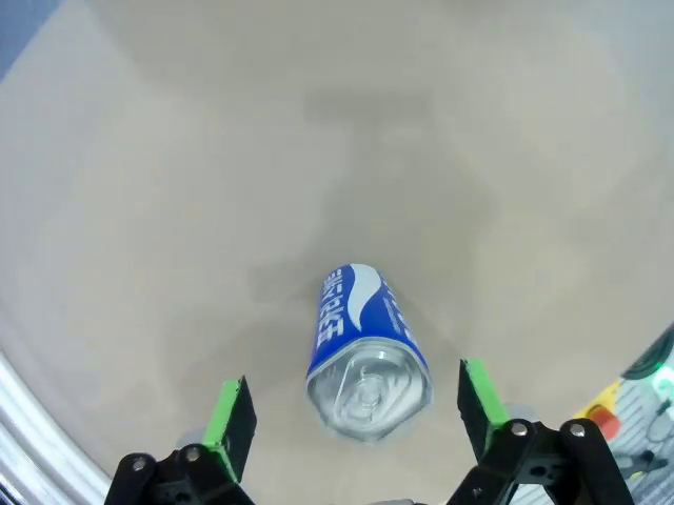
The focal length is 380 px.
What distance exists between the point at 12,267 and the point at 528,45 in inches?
18.76

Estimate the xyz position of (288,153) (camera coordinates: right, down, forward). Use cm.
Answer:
(-3.3, -7.0, 24.7)

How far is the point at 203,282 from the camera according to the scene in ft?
0.88

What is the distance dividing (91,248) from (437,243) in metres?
0.27

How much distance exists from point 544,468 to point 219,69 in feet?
0.91

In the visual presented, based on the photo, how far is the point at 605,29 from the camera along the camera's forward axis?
21.7cm

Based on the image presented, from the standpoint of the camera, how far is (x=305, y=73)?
0.768ft

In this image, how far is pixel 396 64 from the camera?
0.23 meters

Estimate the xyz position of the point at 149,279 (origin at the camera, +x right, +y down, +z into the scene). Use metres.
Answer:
(-0.144, 0.016, 0.268)

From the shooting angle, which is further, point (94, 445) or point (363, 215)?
point (94, 445)

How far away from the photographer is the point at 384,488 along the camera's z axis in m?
0.32

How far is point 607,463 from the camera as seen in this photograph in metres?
0.07

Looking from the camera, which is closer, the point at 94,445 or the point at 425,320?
the point at 425,320

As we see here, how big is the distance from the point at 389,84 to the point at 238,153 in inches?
4.38

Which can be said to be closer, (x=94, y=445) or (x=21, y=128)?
(x=21, y=128)

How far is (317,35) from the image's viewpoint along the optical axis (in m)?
0.23

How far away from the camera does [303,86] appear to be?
0.24 meters

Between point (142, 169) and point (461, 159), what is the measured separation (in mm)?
227

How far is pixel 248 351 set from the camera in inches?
11.08

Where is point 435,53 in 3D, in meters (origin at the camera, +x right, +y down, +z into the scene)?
(0.067, -0.140, 0.229)

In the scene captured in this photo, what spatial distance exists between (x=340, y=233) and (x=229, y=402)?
16.0 cm
